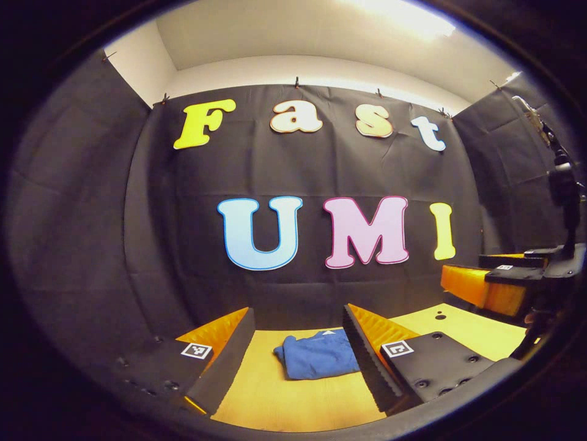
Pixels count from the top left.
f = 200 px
Q1. How far off is point (271, 195) from whoever took this picture?
A1. I'd estimate 0.760 meters.

Q2. How far off is point (158, 114) from whoever took this picture?
A2. I'd estimate 0.771 meters.

Q3. How far off is point (301, 147) from whoever took this picture?
A3. I'd estimate 0.793 meters.

Q4. How far off is point (145, 314) from whoever took this picture?
A4. I'd estimate 0.578 meters.

Q5. How far off is point (239, 248) from whoever took this picture?
A5. I'd estimate 0.723 meters.

Q6. How far off is point (227, 100) from whoever took this picture?
A6. I'd estimate 0.812 meters.

Q7. depth of point (328, 133)
A7. I'd estimate 0.808 meters.

Q8. Between point (227, 100) and point (158, 114), how far is it?
A8. It comes to 0.435 meters.

